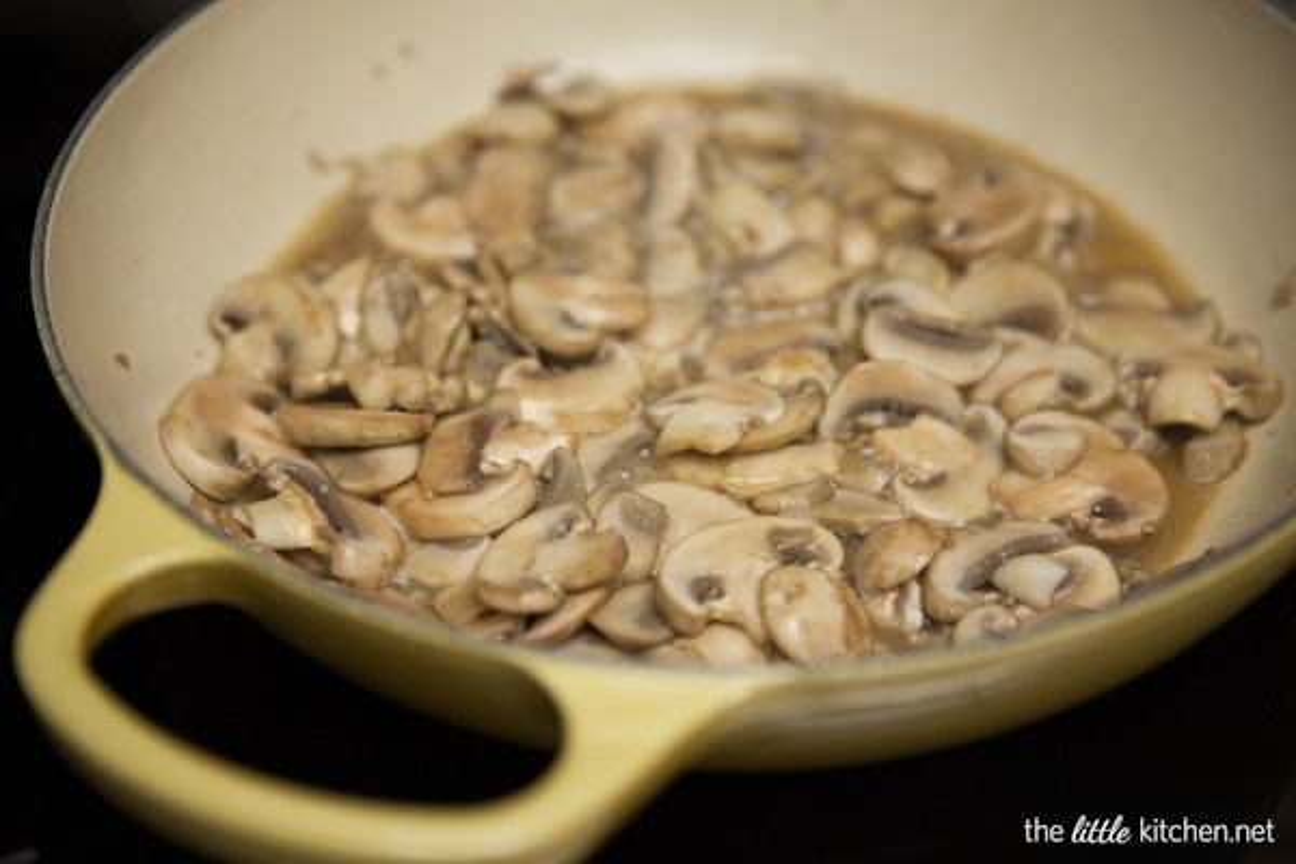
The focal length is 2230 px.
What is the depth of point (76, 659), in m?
0.375
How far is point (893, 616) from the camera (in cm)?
44.9
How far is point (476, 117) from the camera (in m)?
0.595
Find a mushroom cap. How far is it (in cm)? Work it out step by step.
Position in the image: (735, 569)
Opposite edges: (657, 603), (830, 532)
Span in pixels = √((830 - 657)² + (603 - 532)²) = 187 px
Physical span ≈ 3.7 cm
Depth = focal length · physical span / span in pixels = 2230 · 3.7 / 187 = 44.1 cm
